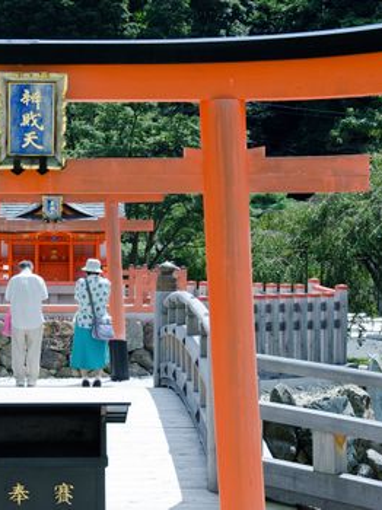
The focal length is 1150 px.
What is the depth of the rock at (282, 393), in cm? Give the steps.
Endpoints: (269, 399), (295, 399)
Real size ≈ 26.5 cm
Size in the image = 295 - 269 = 26 px
Distance from the camera = focal length * real size / size in the image = 1150 * 26.5 / 26 = 1172.1 cm
